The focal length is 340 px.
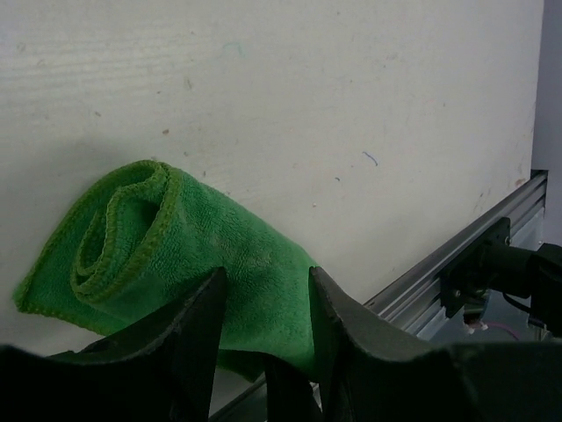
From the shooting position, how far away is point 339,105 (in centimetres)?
26.2

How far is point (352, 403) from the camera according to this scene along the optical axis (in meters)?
0.061

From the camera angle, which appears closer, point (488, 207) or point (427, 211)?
point (427, 211)

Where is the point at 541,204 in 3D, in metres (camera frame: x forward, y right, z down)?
(0.644, 0.485, -0.018)

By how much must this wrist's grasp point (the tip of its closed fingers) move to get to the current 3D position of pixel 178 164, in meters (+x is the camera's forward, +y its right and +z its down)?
(0.040, -0.051, -0.051)

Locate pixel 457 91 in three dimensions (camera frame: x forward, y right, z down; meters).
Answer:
(0.379, 0.191, -0.136)

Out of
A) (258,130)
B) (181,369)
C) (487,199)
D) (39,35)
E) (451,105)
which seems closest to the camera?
(181,369)

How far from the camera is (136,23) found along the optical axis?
164 millimetres

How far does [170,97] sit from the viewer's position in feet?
0.591

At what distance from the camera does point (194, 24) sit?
18.2 centimetres

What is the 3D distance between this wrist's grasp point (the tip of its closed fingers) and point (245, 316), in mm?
27

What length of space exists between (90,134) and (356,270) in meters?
0.233

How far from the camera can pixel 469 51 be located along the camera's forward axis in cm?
38.1

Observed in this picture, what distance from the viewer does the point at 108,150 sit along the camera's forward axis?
0.541 feet

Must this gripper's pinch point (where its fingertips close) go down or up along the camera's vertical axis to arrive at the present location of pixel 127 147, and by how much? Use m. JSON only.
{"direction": "up", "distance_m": 0.058}

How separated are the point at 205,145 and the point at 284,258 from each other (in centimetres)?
8.1

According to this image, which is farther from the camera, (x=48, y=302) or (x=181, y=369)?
(x=48, y=302)

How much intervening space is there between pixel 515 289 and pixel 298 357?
14.17 inches

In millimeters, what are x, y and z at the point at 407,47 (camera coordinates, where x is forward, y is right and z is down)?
(306, 109, -150)

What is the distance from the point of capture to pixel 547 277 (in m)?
0.378

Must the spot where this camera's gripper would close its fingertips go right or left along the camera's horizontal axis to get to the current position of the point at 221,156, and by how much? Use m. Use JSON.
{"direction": "left", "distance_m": 0.031}

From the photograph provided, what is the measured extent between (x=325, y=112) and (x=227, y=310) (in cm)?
16.5

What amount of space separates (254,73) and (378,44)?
13.1 centimetres

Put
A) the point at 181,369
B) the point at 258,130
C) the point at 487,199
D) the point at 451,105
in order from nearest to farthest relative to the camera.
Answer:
1. the point at 181,369
2. the point at 258,130
3. the point at 451,105
4. the point at 487,199

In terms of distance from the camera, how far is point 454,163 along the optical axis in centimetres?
40.0

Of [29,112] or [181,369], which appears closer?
[181,369]

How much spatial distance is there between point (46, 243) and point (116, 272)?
52 mm
